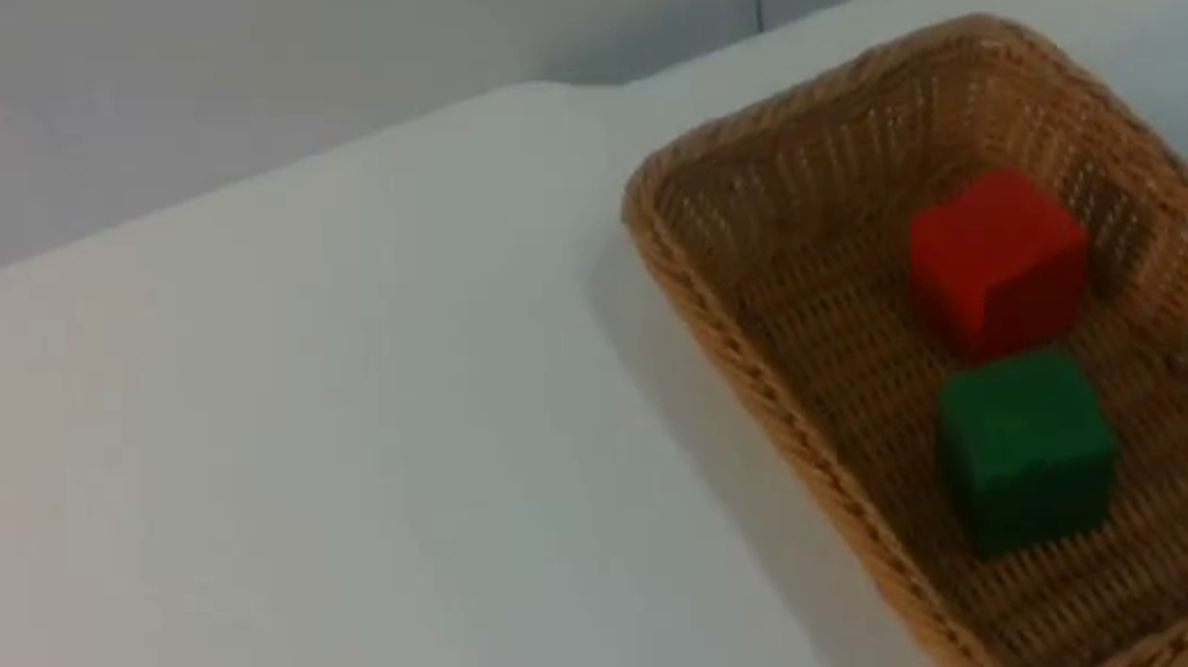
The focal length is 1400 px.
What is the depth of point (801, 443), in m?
0.485
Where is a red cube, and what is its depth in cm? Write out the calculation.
Position in the image: (998, 253)
Edges: (927, 310), (1076, 224)
Size in the image = √((1076 − 927)² + (310 − 224)²) = 172 px
True size ≈ 6.6 cm
Distance from the camera = focal length × true size / size in the image = 1400 × 6.6 / 172 = 53.7 cm
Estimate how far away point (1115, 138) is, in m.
0.555
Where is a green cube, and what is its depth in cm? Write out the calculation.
Position in the image: (1026, 441)
Edges: (1000, 360), (1051, 538)
Size in the image = √((1051 − 1000)² + (538 − 360)²) = 185 px
True size ≈ 6.8 cm
Distance from the camera = focal length × true size / size in the image = 1400 × 6.8 / 185 = 51.5 cm
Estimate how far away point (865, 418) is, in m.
0.555
